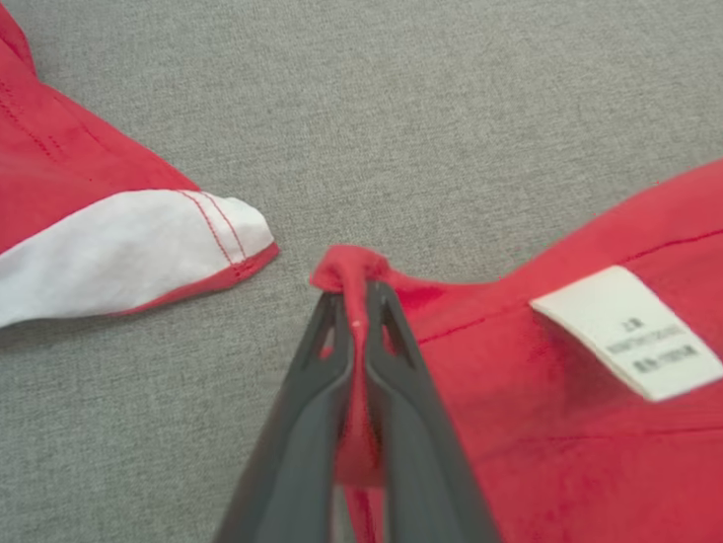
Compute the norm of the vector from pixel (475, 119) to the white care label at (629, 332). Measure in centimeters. 13.3 centimeters.
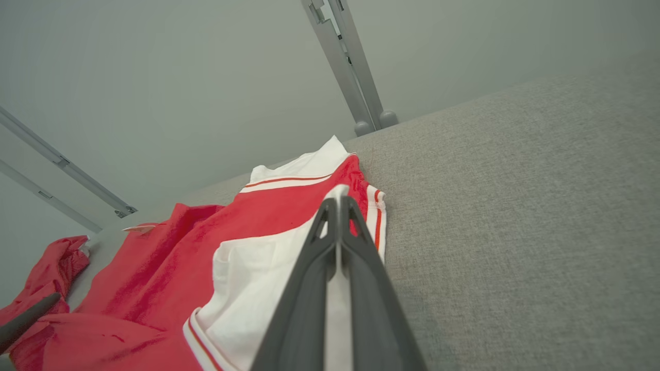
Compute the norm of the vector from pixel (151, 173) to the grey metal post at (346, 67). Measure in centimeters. 73.9 centimeters.
